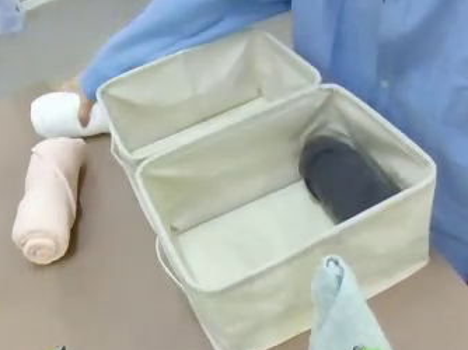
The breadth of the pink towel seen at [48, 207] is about 2.9 inches.
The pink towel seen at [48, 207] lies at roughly 26.9 inches from the camera.
